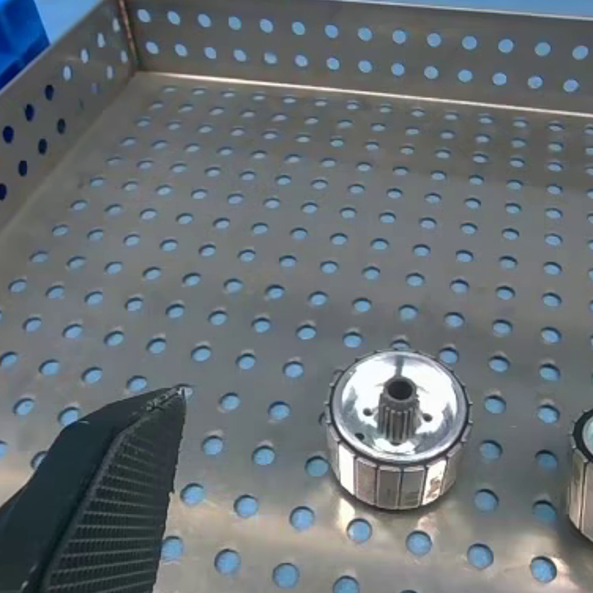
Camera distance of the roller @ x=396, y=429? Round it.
approximately 0.17 m
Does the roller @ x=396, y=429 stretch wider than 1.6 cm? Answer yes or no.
yes
